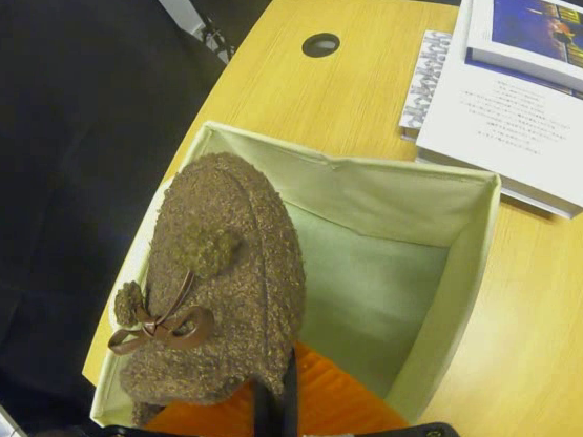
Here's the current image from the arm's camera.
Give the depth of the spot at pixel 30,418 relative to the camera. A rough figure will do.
65 centimetres.
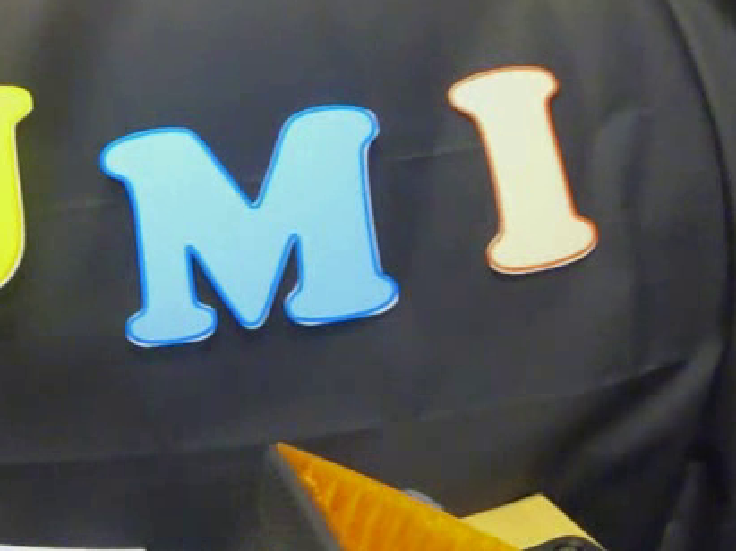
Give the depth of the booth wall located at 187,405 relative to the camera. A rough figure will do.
72 centimetres.
